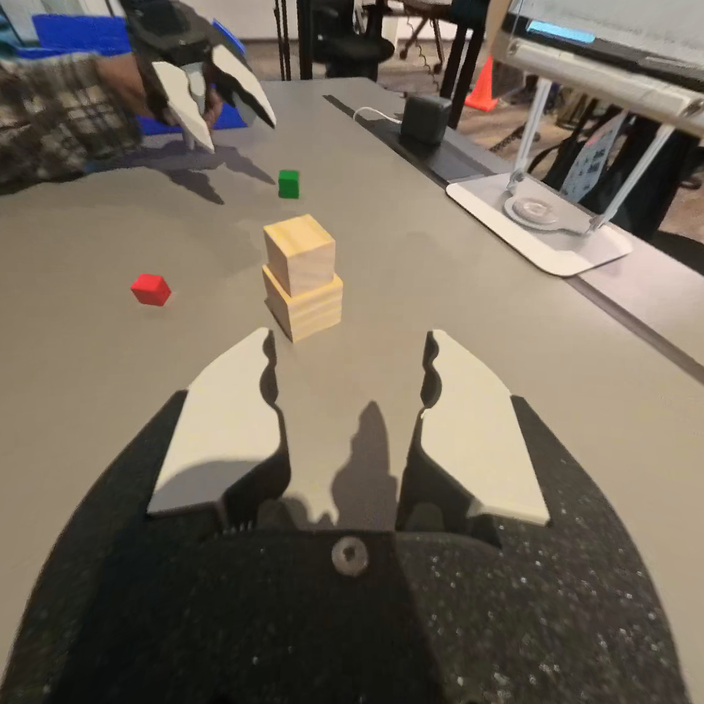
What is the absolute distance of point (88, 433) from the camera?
0.207m

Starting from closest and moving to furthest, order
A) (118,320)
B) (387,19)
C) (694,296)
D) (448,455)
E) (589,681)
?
(589,681) < (448,455) < (118,320) < (694,296) < (387,19)

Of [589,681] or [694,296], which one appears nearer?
[589,681]

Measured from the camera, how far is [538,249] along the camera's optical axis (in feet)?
1.219

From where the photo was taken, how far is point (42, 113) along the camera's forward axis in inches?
12.89

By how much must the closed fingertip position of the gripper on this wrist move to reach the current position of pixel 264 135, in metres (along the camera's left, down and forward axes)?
(0.154, -0.370, 0.374)

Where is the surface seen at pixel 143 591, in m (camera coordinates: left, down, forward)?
(0.033, 0.038, 0.047)

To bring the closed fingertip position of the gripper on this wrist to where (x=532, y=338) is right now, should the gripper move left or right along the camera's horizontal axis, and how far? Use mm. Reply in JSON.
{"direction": "right", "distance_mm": 177}

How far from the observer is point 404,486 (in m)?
0.201

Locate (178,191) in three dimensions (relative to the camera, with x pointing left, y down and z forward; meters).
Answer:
(0.232, -0.213, 0.394)

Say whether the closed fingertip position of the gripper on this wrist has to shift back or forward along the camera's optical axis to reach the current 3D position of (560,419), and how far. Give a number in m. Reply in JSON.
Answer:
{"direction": "forward", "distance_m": 0.097}

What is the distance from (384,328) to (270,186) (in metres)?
0.291

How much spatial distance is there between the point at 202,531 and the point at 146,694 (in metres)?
0.021

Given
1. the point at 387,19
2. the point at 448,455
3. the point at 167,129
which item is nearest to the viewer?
the point at 448,455

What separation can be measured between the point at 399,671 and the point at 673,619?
0.250m

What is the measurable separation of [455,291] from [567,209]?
0.904 feet

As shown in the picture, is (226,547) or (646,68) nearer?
(226,547)

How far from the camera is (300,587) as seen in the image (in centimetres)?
4.5

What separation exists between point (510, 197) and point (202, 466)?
1.709 ft

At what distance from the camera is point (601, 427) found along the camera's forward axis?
0.783 ft

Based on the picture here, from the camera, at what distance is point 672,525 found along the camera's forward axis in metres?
0.200

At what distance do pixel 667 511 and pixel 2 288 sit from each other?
0.577 metres

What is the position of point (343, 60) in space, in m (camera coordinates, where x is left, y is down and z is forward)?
(0.056, -1.988, 2.016)

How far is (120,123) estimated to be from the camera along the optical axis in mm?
357

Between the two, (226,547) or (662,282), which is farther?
(662,282)

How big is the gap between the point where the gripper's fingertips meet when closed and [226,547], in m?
0.105

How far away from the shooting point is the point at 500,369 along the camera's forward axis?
266 millimetres
